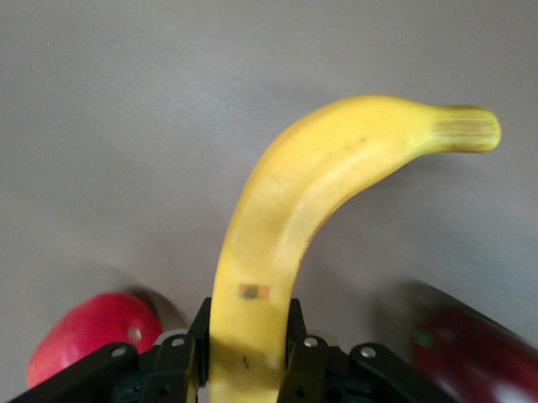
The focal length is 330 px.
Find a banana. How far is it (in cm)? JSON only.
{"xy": [356, 140], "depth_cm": 12.0}
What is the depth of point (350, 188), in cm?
12.3
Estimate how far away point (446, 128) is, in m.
0.125
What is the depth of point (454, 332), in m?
0.179
